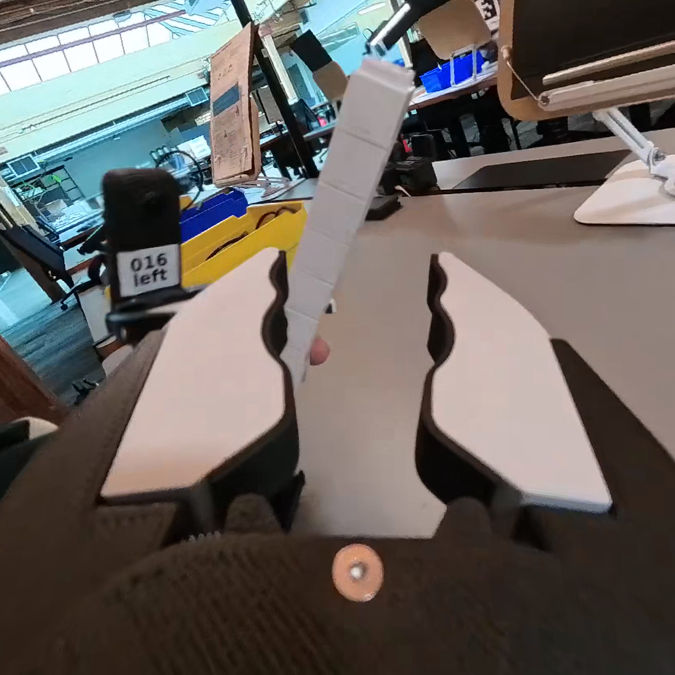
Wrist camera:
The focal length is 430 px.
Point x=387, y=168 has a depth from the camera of 0.814 meters.
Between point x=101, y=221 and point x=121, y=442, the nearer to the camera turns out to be point x=121, y=442.
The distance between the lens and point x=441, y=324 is 0.100 meters.
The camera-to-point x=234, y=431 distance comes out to 0.075 meters.
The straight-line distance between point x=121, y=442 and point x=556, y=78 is 0.450 meters.
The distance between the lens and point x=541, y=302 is 0.363 meters.
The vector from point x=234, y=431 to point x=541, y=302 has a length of 0.352 meters.
